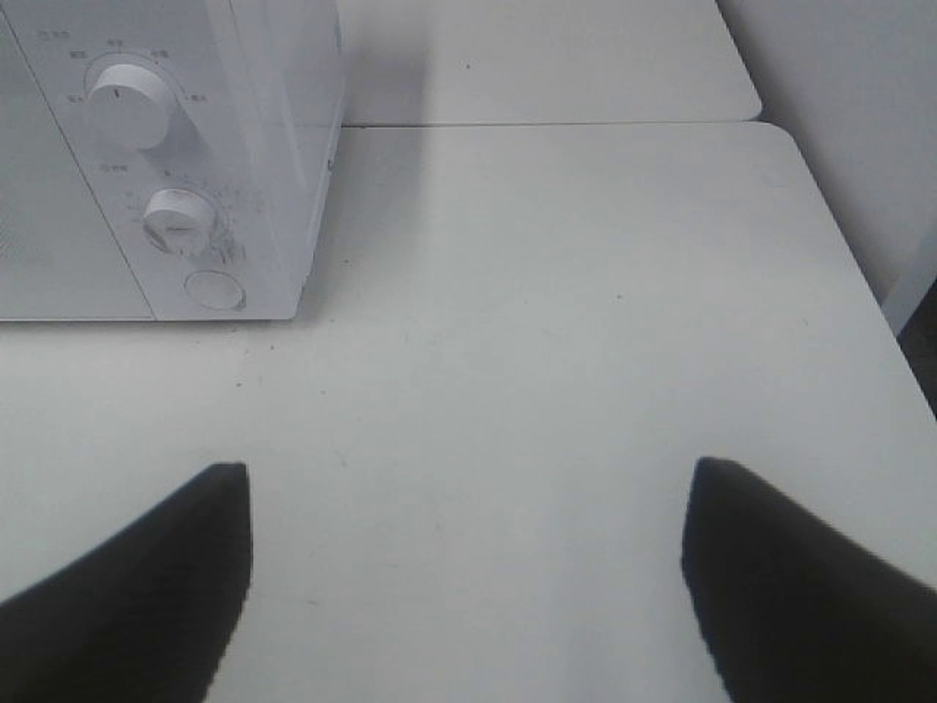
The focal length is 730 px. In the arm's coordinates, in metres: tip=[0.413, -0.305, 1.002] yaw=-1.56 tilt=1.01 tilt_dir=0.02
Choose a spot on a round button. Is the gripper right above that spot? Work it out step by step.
Round button: at (217, 287)
Spot straight below the gripper: below the image
Error right in the image ≈ -0.152 m
Error up in the image ≈ 0.249 m
Image right, in the arm's axes = (cos(yaw), sin(yaw)) = (cos(-1.56), sin(-1.56)) = (0.011, -1.000)
Image up, in the arm's axes = (-sin(yaw), cos(yaw)) = (1.000, 0.011)
Move = error right × image right + error up × image up = -0.152 × (0.011, -1.000) + 0.249 × (1.000, 0.011) = (0.247, 0.155) m
Goal = tip + move = (0.413, -0.305) + (0.247, 0.155) = (0.660, -0.150) m
Length of the move = √(0.247² + 0.155²) = 0.292 m
Lined up (within 0.02 m)? 0.292 ≥ 0.02, so no
